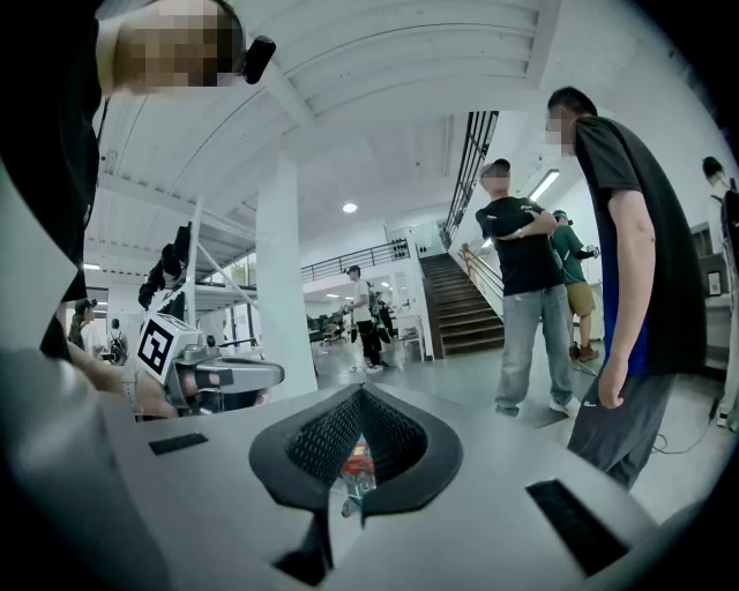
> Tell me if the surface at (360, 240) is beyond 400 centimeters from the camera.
Yep.
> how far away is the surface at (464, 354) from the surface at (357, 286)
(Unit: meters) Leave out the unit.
1.989
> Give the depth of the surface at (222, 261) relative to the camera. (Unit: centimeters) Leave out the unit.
139.3
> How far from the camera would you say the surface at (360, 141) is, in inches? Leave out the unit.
146.6
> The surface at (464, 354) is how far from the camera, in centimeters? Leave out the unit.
244.3
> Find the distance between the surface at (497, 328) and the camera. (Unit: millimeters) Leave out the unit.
2560
